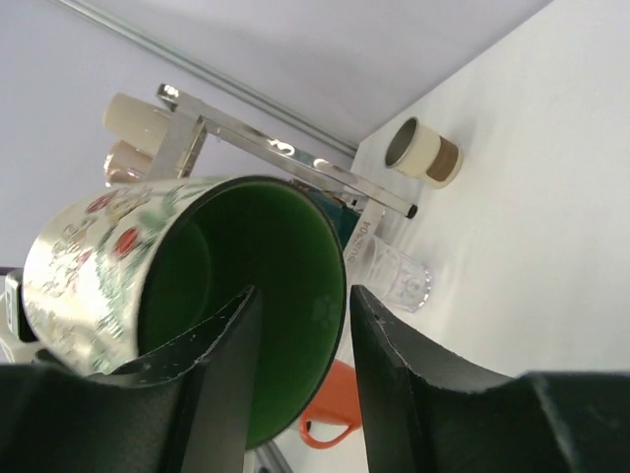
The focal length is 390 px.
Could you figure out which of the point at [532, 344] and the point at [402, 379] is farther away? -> The point at [532, 344].
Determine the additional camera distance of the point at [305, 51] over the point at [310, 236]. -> Approx. 57.9 cm.
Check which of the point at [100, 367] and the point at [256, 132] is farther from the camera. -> The point at [256, 132].
